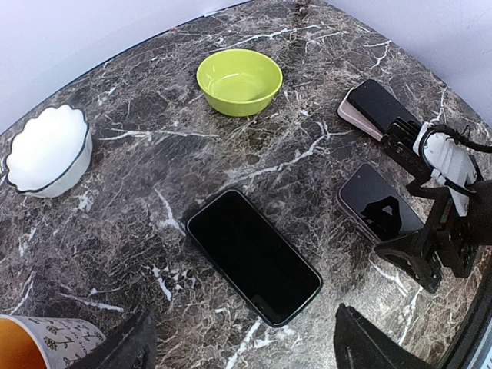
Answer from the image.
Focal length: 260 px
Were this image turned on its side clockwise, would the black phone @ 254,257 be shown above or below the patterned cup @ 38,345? Below
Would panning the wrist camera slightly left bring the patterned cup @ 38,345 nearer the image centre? Yes
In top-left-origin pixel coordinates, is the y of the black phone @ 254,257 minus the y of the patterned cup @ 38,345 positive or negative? Negative
